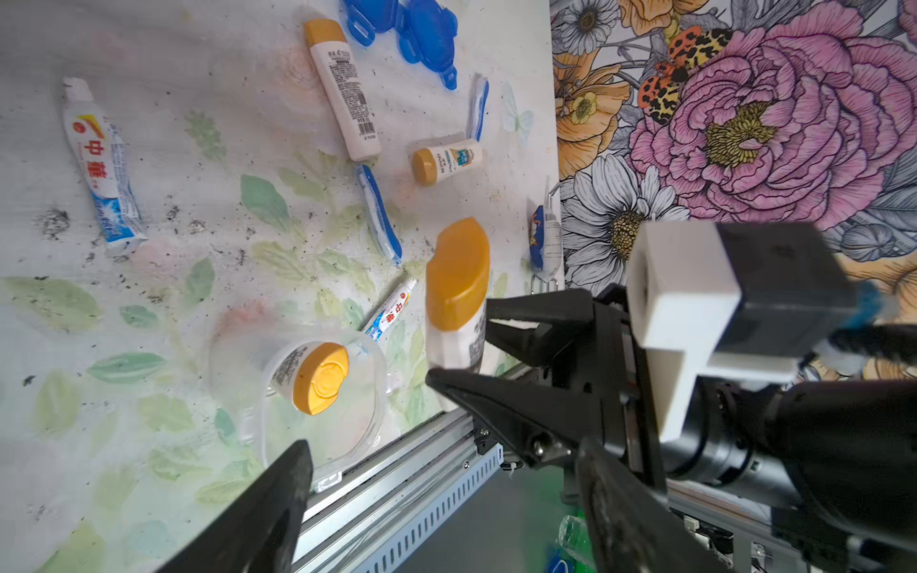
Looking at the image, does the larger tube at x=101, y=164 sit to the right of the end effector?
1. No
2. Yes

1. No

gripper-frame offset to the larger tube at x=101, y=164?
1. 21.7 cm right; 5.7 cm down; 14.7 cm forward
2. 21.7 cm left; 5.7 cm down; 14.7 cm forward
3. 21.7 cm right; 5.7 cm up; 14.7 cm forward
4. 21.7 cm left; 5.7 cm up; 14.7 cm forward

4. 21.7 cm left; 5.7 cm up; 14.7 cm forward

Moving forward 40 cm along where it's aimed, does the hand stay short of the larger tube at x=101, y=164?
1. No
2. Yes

1. No

